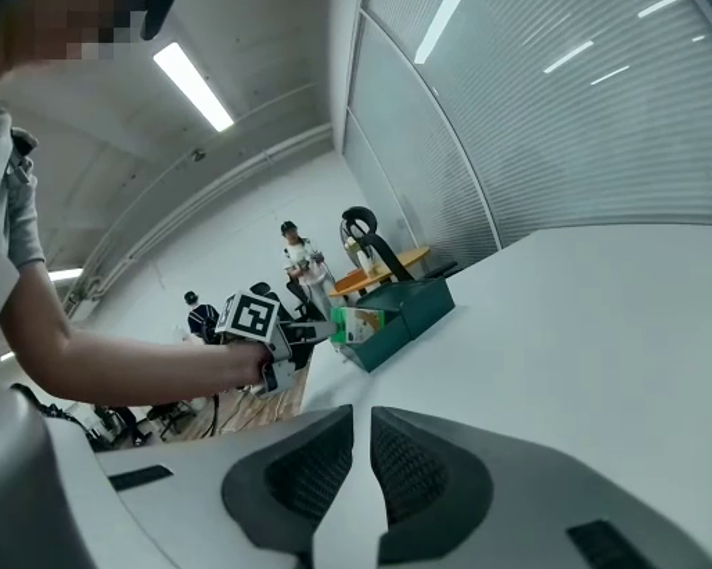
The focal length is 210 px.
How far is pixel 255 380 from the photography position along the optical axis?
288mm

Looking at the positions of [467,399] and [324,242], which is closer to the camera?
[467,399]

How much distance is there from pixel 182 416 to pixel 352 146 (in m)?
5.48

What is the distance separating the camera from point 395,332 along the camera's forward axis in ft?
1.34

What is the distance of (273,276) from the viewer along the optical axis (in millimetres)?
3448

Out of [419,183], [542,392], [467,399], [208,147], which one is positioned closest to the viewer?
[542,392]

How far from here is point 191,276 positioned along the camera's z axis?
332.6 cm

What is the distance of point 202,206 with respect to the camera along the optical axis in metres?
3.21

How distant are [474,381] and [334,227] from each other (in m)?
3.40

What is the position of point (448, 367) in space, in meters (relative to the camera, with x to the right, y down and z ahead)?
(0.143, 0.127, 0.292)

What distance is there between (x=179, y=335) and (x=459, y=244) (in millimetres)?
4460

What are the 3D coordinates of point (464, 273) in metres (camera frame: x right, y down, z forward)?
(0.372, -0.043, 0.670)

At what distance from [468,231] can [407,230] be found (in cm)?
104.1

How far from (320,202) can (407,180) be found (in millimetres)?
1986

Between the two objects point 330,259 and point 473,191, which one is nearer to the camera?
point 473,191

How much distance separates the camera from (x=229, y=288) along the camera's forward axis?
3.41 metres

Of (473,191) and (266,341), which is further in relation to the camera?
(473,191)

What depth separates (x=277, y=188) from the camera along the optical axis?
130.14 inches

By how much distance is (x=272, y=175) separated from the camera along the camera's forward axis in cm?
327.0

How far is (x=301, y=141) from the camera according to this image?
9.392 ft

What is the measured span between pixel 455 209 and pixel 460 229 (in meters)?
0.14

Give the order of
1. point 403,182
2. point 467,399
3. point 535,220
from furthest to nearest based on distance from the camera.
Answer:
point 403,182
point 535,220
point 467,399

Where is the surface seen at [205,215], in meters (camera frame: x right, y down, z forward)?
(-2.680, -1.287, 3.242)
